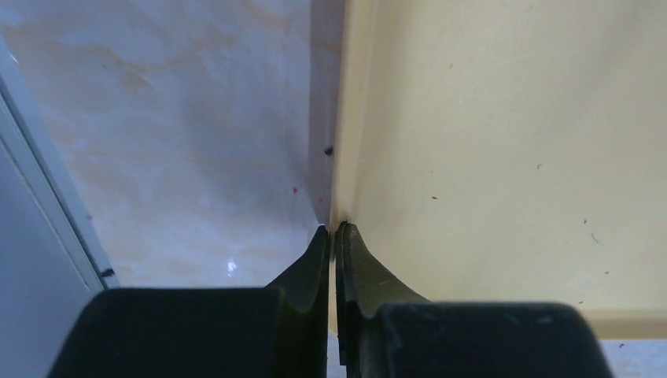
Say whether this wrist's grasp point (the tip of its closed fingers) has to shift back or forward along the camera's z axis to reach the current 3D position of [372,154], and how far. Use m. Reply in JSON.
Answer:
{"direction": "back", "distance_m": 0.018}

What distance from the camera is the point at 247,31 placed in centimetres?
10.0

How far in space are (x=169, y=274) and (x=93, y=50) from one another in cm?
11.2

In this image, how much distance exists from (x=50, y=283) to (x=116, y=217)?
4.76 inches

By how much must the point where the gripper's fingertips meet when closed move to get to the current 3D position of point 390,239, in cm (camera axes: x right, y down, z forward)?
(2.4, 0.4, 1.3)

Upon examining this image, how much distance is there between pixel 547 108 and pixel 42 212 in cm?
26.6

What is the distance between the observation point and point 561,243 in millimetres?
171

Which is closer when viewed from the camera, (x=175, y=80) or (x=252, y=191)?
(x=175, y=80)

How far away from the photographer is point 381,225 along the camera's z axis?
0.156 m

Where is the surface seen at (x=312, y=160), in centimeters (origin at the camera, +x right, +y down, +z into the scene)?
(-1.0, -1.1, 13.1)

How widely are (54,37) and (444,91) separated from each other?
0.398ft

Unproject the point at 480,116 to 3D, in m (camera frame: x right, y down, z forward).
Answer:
(0.051, -0.026, 0.122)

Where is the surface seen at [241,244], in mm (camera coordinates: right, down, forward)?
(-46, 26, 160)

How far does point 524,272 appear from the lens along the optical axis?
185mm

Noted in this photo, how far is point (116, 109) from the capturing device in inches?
4.48

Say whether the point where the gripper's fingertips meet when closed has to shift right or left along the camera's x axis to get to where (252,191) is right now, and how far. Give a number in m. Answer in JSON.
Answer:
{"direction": "left", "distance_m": 0.035}

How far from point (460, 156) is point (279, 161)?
0.071 m

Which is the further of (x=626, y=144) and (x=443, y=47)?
(x=626, y=144)

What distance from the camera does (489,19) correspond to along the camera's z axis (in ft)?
0.331

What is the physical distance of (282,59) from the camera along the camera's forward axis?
10.6cm

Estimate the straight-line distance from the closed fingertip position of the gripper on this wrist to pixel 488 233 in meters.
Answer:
0.073

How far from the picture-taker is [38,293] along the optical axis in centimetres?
20.3

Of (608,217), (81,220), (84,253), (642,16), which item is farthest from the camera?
(84,253)

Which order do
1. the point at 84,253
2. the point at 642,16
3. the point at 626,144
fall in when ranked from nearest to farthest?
the point at 642,16 → the point at 626,144 → the point at 84,253

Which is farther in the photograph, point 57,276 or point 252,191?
point 57,276

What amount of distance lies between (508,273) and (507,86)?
113 mm

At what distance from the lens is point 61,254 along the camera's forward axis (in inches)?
8.73
